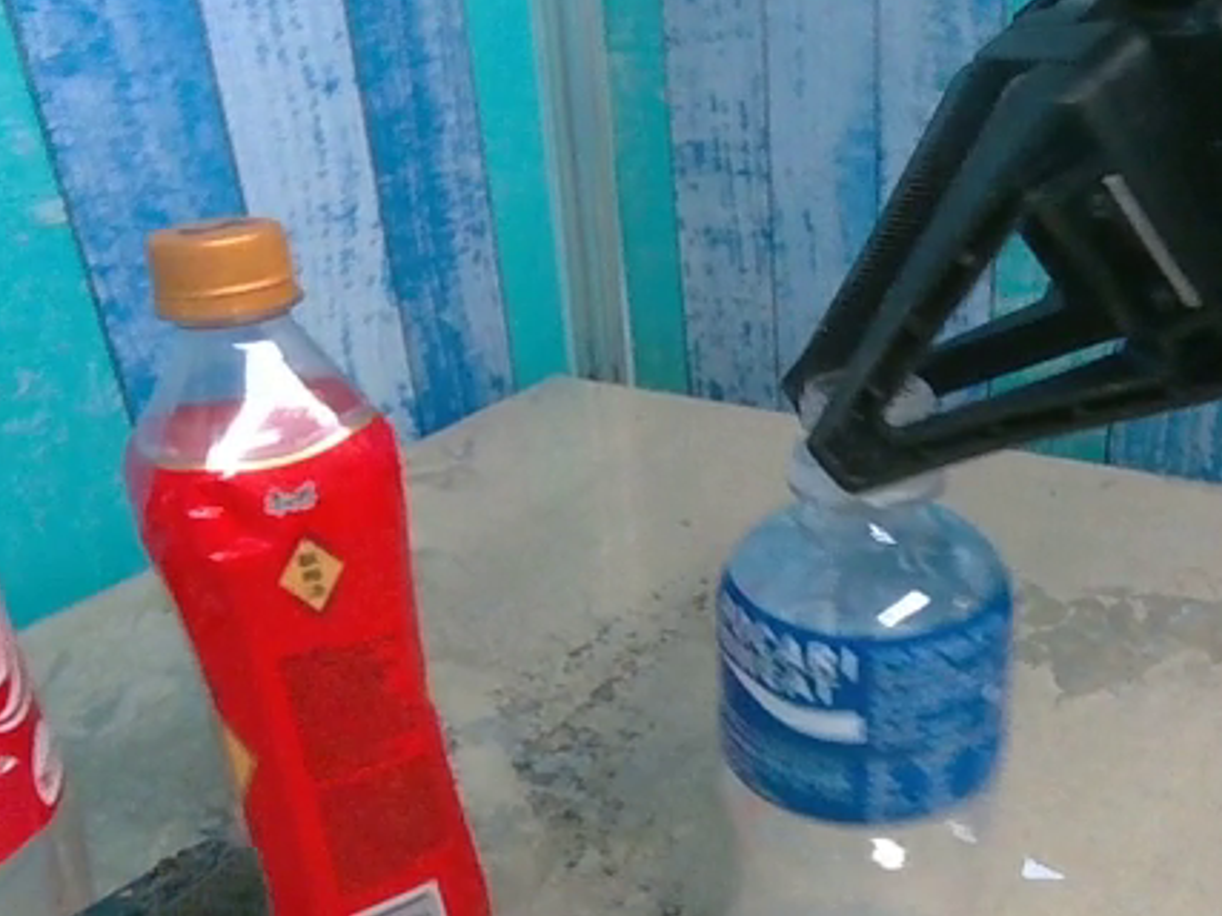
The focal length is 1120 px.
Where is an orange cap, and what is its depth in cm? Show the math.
Position in the image: (224, 267)
Endpoints: (154, 285), (292, 262)
Size in pixels = sqrt((292 - 154)**2 + (285 - 262)**2) = 140 px
Actual size ~ 2.9 cm
Distance = focal length * actual size / size in pixels = 1120 * 2.9 / 140 = 23.2 cm
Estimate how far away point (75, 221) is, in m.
0.537
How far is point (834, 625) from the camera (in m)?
0.217
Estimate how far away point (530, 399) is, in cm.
79.8
